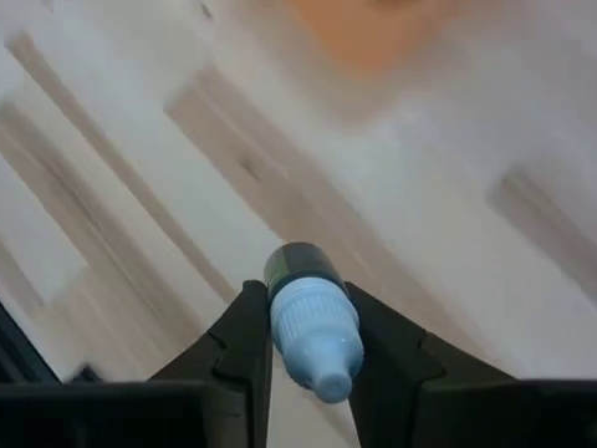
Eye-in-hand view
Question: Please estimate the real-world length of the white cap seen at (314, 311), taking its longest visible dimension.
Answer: 2.5 cm

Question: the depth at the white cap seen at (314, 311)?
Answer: 8.0 cm

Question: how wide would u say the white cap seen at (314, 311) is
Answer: 1.6 cm

